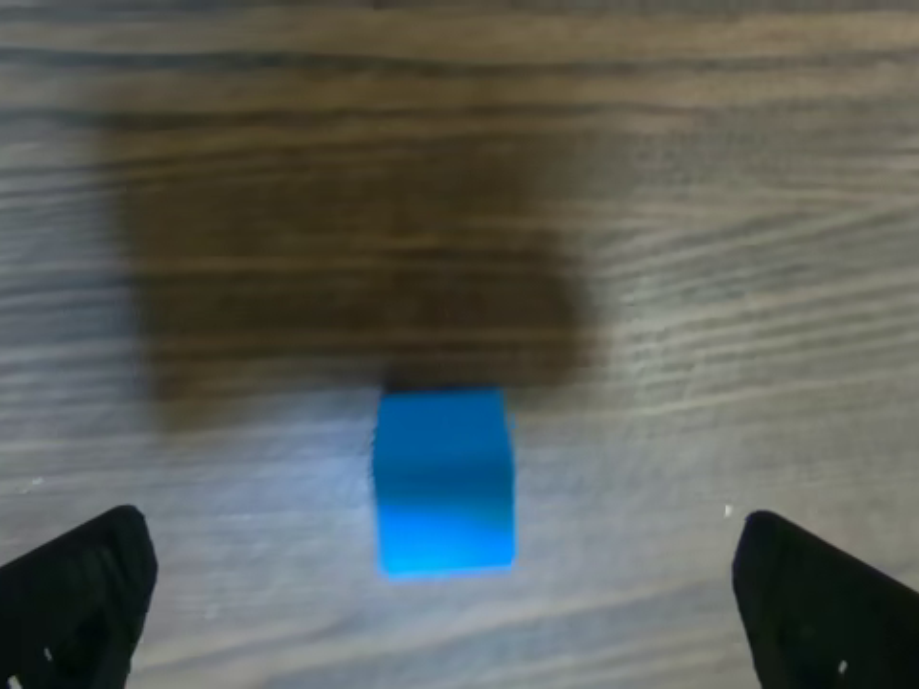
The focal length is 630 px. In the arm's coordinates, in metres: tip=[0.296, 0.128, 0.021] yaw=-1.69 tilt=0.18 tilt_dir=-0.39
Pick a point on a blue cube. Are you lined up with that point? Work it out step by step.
Blue cube: pixel (445, 477)
Where the gripper would land: (446, 496)
Error right in the picture ≈ 0.000 m
Error up in the picture ≈ 0.004 m
Picture right, in the arm's axes = (cos(yaw), sin(yaw)) = (cos(-1.69), sin(-1.69)) = (-0.119, -0.993)
Picture up, in the arm's axes = (-sin(yaw), cos(yaw)) = (0.993, -0.119)
Move = error right * picture right + error up * picture up = 0.000 * (-0.119, -0.993) + 0.004 * (0.993, -0.119) = (0.004, 0.000) m
New position = tip + move = (0.296, 0.128) + (0.004, 0.000) = (0.300, 0.128) m
Distance to move = sqrt(0.004^2 + 0.000^2) = 0.004 m
Lined up (within 0.02 m)? 0.004 < 0.02, so yes
